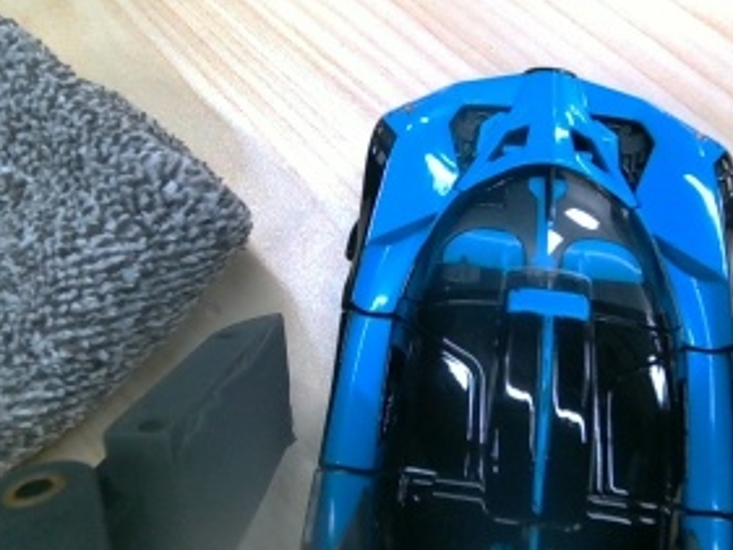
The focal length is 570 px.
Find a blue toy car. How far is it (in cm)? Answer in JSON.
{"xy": [525, 488], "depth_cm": 7.0}
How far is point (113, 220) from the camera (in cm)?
9.8
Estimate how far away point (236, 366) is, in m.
0.074
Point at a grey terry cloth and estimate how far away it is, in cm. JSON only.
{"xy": [74, 225], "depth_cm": 9.8}
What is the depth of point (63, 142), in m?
0.101
